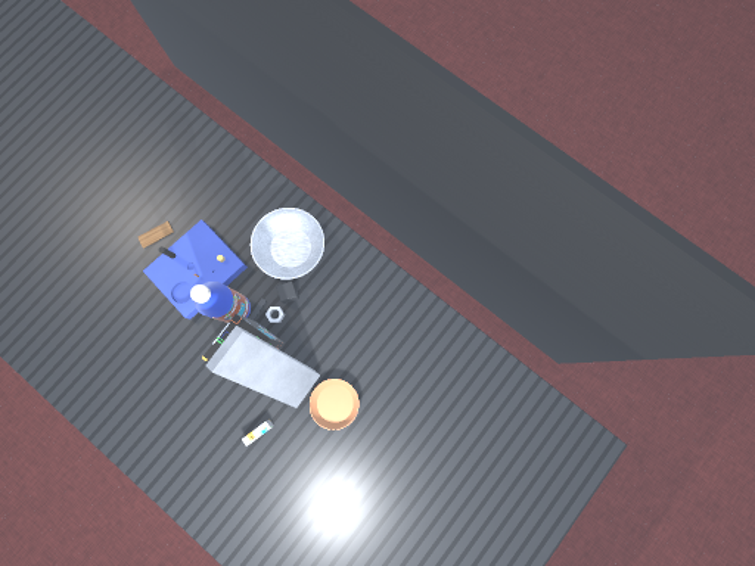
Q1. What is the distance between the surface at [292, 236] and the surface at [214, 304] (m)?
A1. 0.257

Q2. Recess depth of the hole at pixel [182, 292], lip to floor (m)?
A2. 0.010

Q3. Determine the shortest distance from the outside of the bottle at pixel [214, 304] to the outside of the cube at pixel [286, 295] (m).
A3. 0.068

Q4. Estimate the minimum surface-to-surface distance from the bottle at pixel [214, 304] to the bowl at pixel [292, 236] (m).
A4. 0.064

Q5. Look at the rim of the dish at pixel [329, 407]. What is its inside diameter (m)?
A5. 0.096

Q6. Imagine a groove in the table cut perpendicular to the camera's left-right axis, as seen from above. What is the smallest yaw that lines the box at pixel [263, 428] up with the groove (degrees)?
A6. 56

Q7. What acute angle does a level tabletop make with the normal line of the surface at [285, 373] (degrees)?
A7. 30

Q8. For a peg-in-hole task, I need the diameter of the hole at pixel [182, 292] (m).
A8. 0.045

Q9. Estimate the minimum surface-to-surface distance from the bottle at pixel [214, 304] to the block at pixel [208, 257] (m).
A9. 0.017

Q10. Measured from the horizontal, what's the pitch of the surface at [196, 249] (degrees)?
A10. 0

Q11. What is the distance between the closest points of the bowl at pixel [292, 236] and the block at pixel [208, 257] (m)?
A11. 0.025

